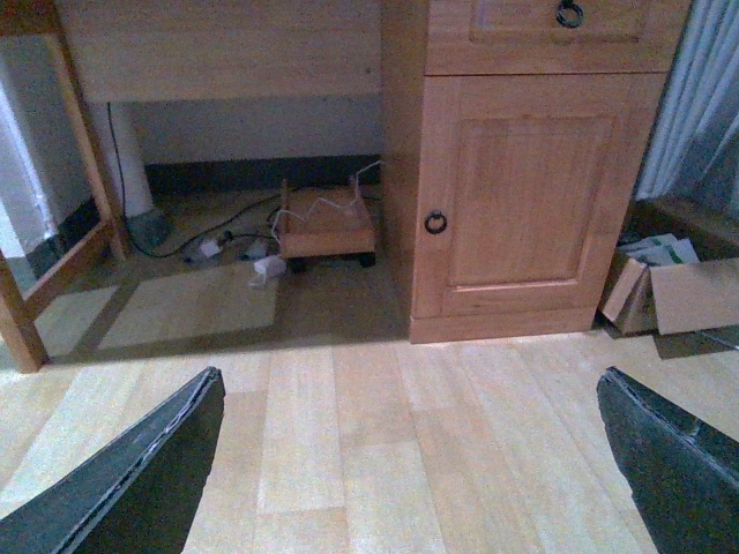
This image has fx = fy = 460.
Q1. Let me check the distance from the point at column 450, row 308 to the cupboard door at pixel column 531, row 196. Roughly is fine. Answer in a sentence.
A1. The straight-line distance between the point at column 450, row 308 and the cupboard door at pixel column 531, row 196 is 0.26 m.

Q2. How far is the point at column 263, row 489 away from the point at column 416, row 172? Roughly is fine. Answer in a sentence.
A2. In the real scene, the point at column 263, row 489 and the point at column 416, row 172 are separated by 0.58 m, point to point.

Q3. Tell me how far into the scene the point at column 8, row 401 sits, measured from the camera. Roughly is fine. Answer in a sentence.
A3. Looking through the camera, the point at column 8, row 401 is about 0.84 m away.

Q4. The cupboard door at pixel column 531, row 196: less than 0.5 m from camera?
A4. no

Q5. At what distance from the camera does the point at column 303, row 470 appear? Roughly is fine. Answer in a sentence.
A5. The point at column 303, row 470 lies at roughly 0.72 m from the camera.

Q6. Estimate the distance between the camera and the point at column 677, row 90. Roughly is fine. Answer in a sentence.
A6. The distance from the camera to the point at column 677, row 90 is 1.09 m.

